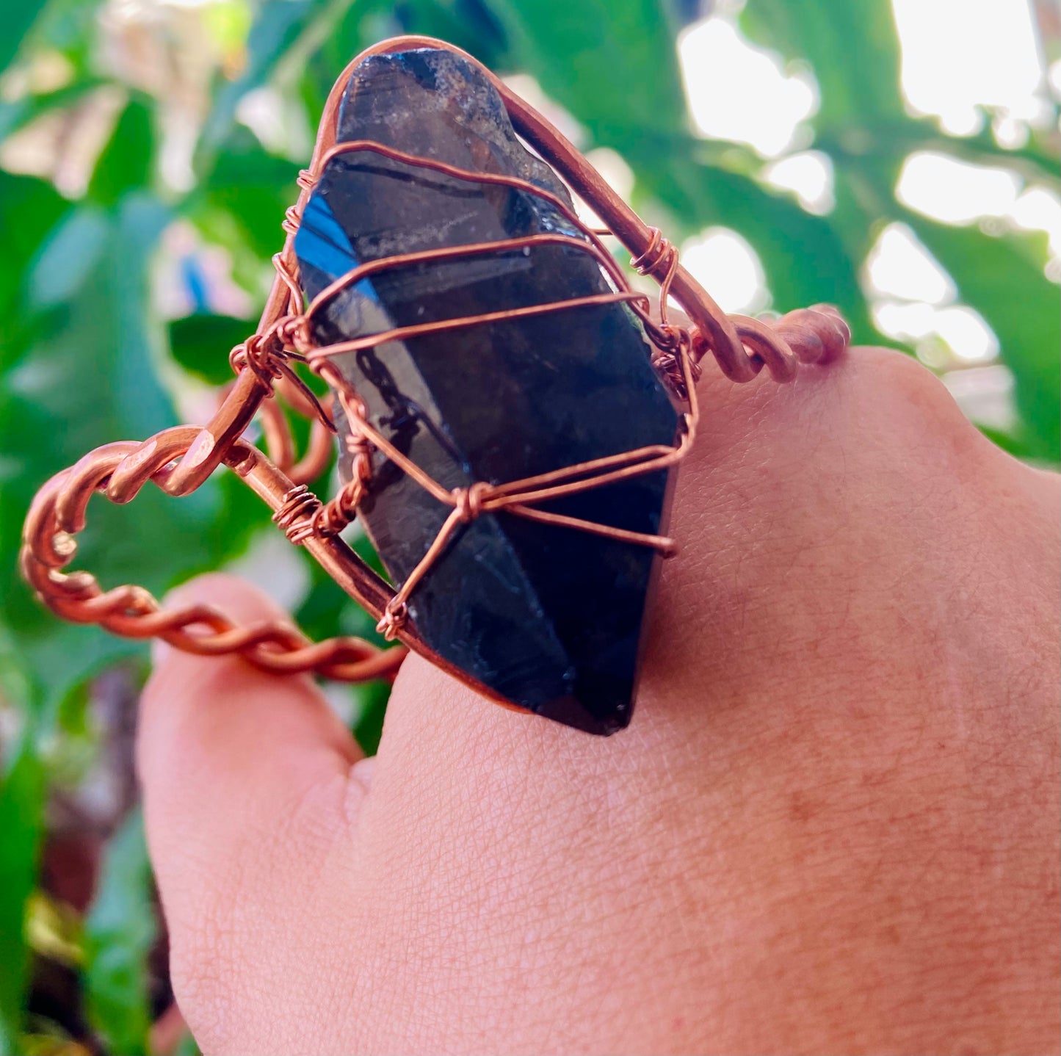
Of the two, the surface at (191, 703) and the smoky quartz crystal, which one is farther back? The surface at (191, 703)
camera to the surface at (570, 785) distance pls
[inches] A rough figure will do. Around 4 inches
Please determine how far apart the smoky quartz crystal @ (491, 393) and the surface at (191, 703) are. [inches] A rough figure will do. Around 2 inches
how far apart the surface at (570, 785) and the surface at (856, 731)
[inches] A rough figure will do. Around 1 inch
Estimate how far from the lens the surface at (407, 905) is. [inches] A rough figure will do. Around 4 inches
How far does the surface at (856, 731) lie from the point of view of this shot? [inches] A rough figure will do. Around 4 inches
